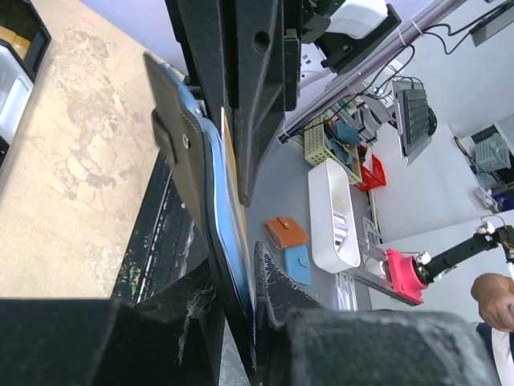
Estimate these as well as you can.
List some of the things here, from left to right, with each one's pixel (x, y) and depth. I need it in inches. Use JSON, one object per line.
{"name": "white plastic bin", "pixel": [16, 87], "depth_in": 17.7}
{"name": "brown leather wallet", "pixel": [284, 232], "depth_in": 28.9}
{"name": "blue wallet", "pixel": [297, 261], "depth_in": 28.9}
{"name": "beige plastic basket", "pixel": [316, 150], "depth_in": 38.6}
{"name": "white plastic bin", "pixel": [328, 183], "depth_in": 34.6}
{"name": "red plastic basket", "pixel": [374, 178], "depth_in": 126.8}
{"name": "black keyboard", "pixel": [416, 107], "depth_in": 30.9}
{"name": "gray plastic basket", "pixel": [492, 153], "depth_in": 102.8}

